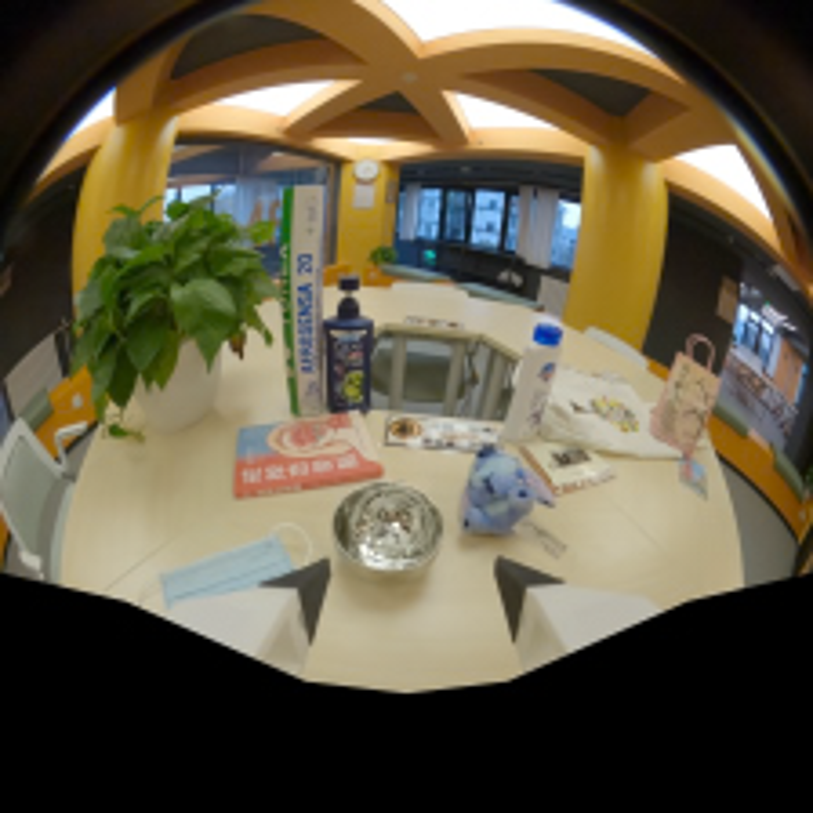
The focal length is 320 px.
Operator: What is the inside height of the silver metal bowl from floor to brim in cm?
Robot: about 4.9 centimetres
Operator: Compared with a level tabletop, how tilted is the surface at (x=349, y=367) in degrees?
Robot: about 90°
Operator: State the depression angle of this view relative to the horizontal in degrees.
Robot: about 32°
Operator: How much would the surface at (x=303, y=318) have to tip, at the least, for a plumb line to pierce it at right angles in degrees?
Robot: about 89°
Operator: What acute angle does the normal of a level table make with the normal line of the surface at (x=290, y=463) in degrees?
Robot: about 1°
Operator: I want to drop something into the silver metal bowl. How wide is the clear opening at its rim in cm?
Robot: about 9.9 centimetres
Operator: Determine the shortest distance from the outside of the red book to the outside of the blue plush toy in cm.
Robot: about 11.5 centimetres
